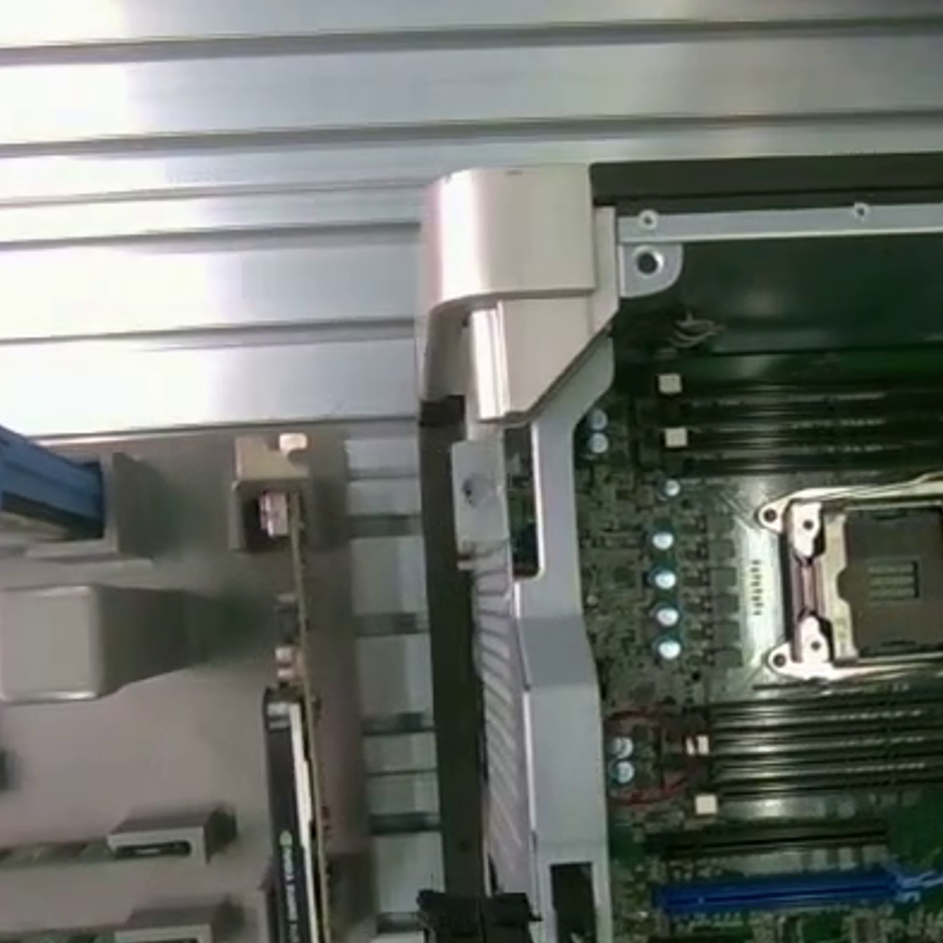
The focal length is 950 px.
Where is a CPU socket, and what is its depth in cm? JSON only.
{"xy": [893, 566], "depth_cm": 36.5}
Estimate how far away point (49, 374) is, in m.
0.378
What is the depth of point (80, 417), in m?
0.377
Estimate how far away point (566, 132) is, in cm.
38.7
